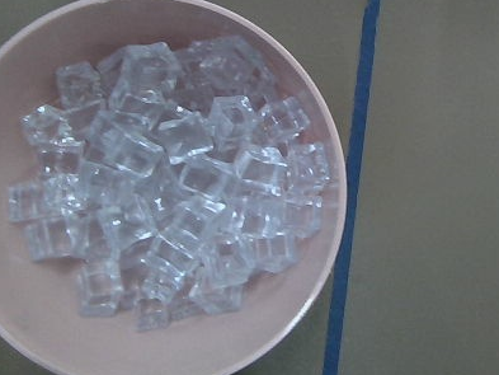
<question>What is the distance between the camera and the ice near 98,277 in cm? Round it. Use a full sentence.</question>
<answer>Along the camera's viewing axis, the ice near 98,277 is 34 centimeters out.</answer>
<question>Quick one: is the ice near 98,277 under 5 centimeters wide? True or false?</question>
<answer>True.</answer>
<question>How far away from the viewer does the pink bowl near 24,299 sit in cm? Round it. Use a full sentence.</question>
<answer>From where the picture was taken, the pink bowl near 24,299 is about 32 centimeters away.</answer>
